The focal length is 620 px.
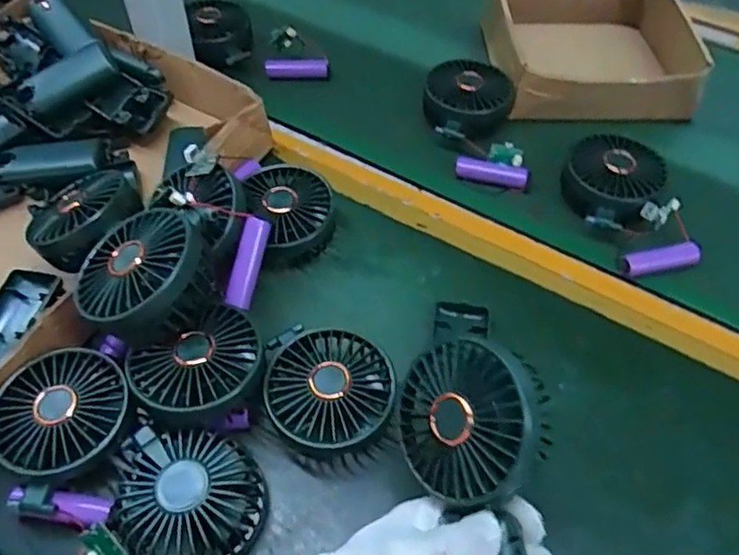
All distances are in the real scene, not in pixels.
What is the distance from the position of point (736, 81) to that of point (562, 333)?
16.40 inches

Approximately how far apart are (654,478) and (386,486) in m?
0.180

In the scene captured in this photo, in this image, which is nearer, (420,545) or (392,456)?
(420,545)

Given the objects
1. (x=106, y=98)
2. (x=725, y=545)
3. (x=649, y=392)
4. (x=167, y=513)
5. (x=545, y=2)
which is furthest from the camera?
(x=545, y=2)

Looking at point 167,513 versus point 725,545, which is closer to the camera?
point 167,513

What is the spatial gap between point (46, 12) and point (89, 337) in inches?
14.00

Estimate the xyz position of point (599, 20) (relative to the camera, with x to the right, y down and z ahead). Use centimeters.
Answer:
(28.1, -31.4, 75.8)

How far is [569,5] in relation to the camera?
74.7 cm

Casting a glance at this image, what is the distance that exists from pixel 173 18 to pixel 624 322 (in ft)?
1.651

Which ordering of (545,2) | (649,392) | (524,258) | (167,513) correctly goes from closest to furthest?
(167,513), (649,392), (524,258), (545,2)

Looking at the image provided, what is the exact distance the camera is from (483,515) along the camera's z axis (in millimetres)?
311

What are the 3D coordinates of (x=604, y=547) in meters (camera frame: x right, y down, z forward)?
(0.144, 0.165, 0.384)

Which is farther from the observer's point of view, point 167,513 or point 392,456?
point 392,456

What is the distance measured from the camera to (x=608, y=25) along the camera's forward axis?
74.7 cm

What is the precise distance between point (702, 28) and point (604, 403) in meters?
0.505

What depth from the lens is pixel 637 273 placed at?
1.698 ft

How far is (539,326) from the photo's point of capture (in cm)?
48.2

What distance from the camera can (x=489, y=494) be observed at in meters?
0.315

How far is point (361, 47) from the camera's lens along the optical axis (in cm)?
73.2

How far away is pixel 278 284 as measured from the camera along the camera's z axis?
50.7 cm

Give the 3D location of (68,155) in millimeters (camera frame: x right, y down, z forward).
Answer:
(-268, -108, 545)

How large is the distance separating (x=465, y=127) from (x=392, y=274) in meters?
0.182

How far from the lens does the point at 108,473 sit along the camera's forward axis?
1.368ft
